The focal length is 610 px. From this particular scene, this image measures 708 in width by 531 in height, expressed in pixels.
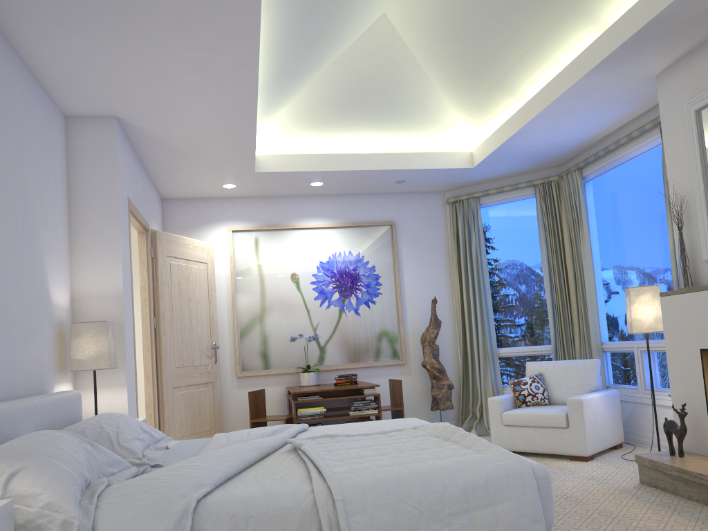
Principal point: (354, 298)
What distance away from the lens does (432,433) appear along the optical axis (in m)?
2.52

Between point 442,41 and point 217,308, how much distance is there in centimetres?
315

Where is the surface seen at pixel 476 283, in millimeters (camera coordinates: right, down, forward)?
(1232, -153, 6146)

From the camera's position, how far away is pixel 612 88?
402cm

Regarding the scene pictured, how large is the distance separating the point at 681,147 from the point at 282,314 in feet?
12.2

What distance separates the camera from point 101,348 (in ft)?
11.3

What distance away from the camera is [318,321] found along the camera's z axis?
6.09 metres

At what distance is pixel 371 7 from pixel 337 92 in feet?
2.80

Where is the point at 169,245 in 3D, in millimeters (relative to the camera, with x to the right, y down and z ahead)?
(-1570, -447, 5199)

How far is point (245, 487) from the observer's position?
1942mm

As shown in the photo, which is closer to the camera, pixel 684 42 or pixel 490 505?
pixel 490 505

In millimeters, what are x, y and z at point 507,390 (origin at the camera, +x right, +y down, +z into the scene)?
(1503, 909, 6010)

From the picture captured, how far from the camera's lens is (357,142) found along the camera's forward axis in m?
5.51

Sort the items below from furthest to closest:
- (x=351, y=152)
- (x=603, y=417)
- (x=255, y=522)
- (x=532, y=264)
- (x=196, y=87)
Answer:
(x=532, y=264) > (x=351, y=152) > (x=603, y=417) > (x=196, y=87) > (x=255, y=522)

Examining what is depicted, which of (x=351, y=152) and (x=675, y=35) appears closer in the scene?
(x=675, y=35)

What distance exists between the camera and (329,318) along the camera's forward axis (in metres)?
6.11

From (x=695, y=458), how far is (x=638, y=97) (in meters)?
2.41

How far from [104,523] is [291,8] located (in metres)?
3.00

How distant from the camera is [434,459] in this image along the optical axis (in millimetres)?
2058

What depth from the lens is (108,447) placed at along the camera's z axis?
258cm

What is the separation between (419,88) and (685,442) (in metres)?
3.34

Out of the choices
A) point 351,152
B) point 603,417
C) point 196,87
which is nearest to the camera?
point 196,87

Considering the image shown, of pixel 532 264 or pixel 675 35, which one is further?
pixel 532 264
